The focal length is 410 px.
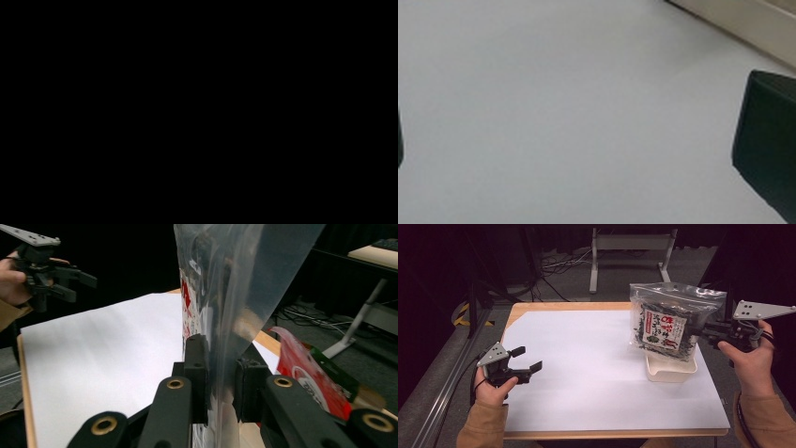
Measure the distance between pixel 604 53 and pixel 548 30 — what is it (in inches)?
2.45

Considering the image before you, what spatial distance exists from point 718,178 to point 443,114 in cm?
20.5

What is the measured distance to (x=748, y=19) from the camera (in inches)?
17.14

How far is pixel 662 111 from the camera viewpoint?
1.134 feet

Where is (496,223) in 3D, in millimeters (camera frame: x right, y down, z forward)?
(-60, 66, 235)

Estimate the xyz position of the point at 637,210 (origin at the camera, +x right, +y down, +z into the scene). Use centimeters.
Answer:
(2.5, 6.3, 26.5)

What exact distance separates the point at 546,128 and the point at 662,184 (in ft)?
0.300

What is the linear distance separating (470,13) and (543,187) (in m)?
0.224

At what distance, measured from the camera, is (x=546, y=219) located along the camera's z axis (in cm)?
24.5

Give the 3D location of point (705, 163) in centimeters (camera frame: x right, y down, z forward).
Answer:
(7.8, 3.8, 31.1)

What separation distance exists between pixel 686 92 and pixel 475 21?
0.697ft

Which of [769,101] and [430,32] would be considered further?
[430,32]

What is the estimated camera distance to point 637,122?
0.329 metres

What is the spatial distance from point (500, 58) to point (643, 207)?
0.182 metres

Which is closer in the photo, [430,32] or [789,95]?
[789,95]

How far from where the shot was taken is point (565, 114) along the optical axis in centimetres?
31.8

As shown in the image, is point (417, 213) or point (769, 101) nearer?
point (769, 101)

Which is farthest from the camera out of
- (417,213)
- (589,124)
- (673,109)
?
(673,109)

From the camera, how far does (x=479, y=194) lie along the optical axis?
0.808 ft

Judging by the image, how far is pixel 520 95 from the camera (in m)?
0.324

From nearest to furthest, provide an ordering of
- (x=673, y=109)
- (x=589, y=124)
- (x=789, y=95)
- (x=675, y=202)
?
(x=789, y=95) → (x=675, y=202) → (x=589, y=124) → (x=673, y=109)

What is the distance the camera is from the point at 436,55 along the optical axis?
13.44 inches

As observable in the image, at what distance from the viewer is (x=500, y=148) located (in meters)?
0.278
